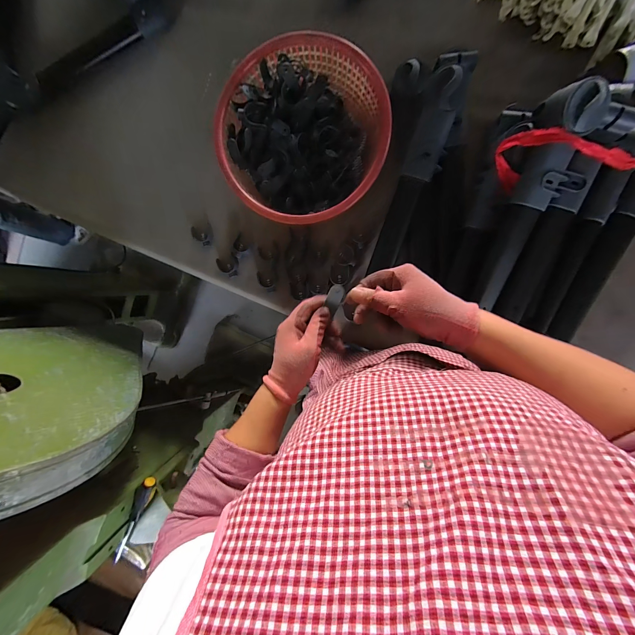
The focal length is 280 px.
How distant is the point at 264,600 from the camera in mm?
143

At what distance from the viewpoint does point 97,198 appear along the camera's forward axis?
2.074 ft

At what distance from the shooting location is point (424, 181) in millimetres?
480

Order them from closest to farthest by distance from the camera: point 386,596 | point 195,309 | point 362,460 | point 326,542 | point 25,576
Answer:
point 386,596, point 326,542, point 362,460, point 25,576, point 195,309

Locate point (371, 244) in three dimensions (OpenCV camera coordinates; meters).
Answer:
(0.107, -0.146, 0.550)

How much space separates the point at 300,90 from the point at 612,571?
25.54 inches

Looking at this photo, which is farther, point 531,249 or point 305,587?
point 531,249

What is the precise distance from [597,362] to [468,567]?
0.238 m

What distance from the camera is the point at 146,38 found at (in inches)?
23.13

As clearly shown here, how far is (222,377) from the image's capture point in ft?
3.316

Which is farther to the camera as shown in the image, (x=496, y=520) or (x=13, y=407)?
(x=13, y=407)

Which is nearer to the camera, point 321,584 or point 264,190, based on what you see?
point 321,584

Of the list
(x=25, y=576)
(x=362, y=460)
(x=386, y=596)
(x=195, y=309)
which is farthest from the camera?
(x=195, y=309)

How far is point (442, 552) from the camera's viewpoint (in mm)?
136

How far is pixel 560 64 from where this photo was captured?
49.7 cm

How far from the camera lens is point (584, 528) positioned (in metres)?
0.134

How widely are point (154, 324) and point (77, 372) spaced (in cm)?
82.2

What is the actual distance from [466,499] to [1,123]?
1062 millimetres

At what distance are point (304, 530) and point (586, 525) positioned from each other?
0.145 m

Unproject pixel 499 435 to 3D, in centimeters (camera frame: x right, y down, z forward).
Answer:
(11.4, 7.5, 17.4)

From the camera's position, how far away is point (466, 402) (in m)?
0.201

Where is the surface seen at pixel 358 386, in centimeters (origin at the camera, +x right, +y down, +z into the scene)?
(3.9, 6.5, 25.9)

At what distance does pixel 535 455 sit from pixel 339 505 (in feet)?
0.394
